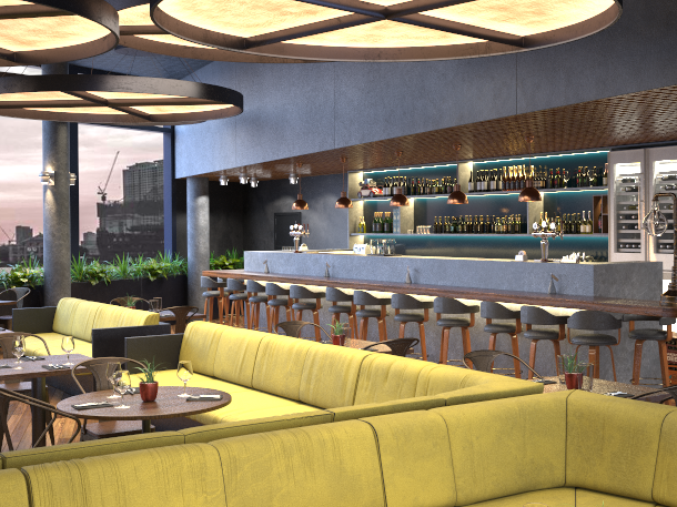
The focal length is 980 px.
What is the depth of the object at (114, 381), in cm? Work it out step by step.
Edges: (115, 361), (115, 396)
Actual span ~ 21.2 cm
Span in pixels = 396 - 361 = 35 px
Distance = focal length * actual span / span in pixels = 980 * 21.2 / 35 = 593.6 cm
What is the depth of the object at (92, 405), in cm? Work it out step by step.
Edges: (73, 407), (116, 403)
Actual span ~ 25.1 cm
Span in pixels = sqrt((116 - 73)**2 + (407 - 403)**2) = 43 px
Distance = focal length * actual span / span in pixels = 980 * 25.1 / 43 = 572.0 cm
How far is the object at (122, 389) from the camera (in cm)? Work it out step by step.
Edges: (118, 369), (125, 408)
Actual span ~ 22.7 cm
Span in pixels = sqrt((125 - 118)**2 + (408 - 369)**2) = 40 px
Distance = focal length * actual span / span in pixels = 980 * 22.7 / 40 = 556.1 cm
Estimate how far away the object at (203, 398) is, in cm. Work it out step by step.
Edges: (179, 395), (220, 395)
Actual span ~ 24.5 cm
Span in pixels = 220 - 179 = 41 px
Distance = focal length * actual span / span in pixels = 980 * 24.5 / 41 = 585.6 cm
